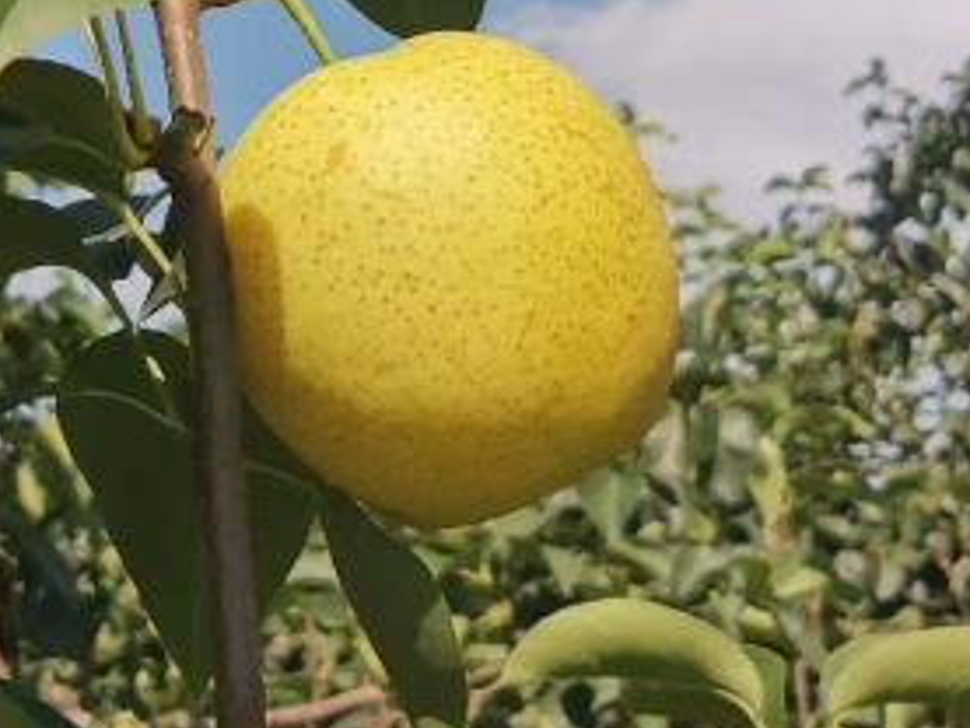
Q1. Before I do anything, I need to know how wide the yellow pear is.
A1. 3.2 inches

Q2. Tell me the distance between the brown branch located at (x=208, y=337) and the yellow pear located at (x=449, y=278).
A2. 1.8 inches

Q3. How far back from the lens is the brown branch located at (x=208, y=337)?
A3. 24.2 inches

